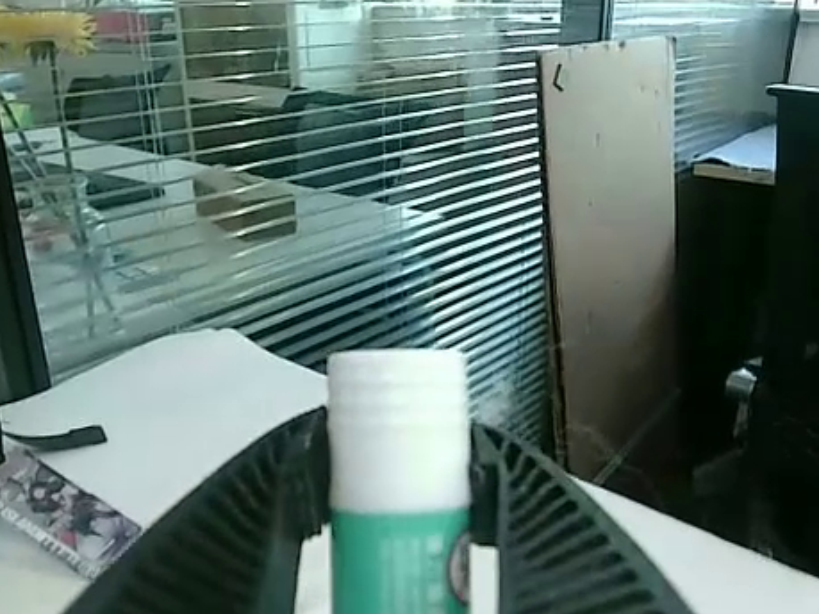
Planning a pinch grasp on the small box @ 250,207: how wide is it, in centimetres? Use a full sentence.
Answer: The span of the small box @ 250,207 from edge to edge is 7 cm.
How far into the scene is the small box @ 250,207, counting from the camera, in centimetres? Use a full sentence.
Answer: Measured from the camera, the small box @ 250,207 is 89 cm away.
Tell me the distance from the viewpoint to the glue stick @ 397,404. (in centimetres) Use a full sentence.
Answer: Seen from the camera, the glue stick @ 397,404 lies at a depth of 12 cm.
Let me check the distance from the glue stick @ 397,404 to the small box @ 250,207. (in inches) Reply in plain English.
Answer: Straight-line distance, the glue stick @ 397,404 to the small box @ 250,207: 32 in.
